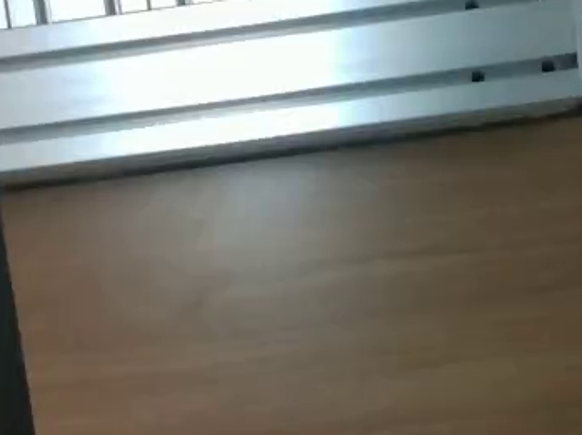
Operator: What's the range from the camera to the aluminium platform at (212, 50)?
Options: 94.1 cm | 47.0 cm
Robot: 47.0 cm
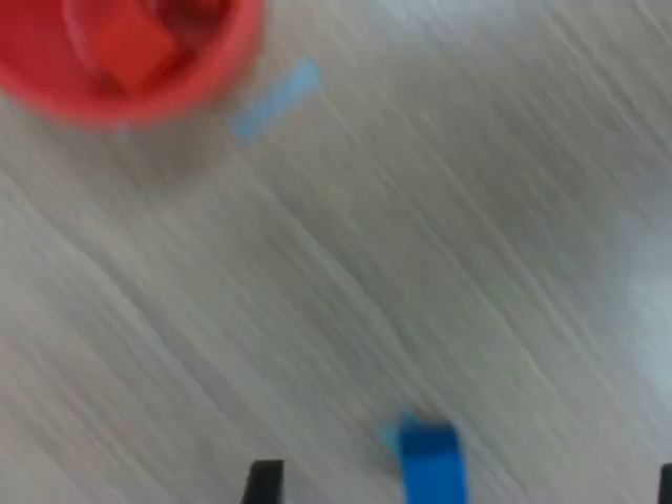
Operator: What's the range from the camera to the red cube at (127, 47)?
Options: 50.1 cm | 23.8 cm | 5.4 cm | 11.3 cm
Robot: 23.8 cm
